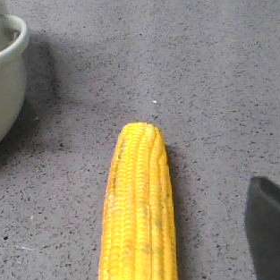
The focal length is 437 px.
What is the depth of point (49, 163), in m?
0.396
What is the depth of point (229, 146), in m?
0.392
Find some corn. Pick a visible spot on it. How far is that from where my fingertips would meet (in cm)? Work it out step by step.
Where the fingertips would meet: at (102, 208), depth ≈ 11.7 cm
Corn: at (140, 220), depth ≈ 28.5 cm
Ahead = object depth − fingertip depth = 28.5 − 11.7 = 16.8 cm
Right of the fingertips ≈ 2.6 cm
Down from the fingertips ≈ 5.3 cm
Total distance = √(ahead² + right² + down²) = √(16.8² + 2.6² + 5.3²) = 17.8 cm
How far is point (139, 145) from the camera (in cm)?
34.2
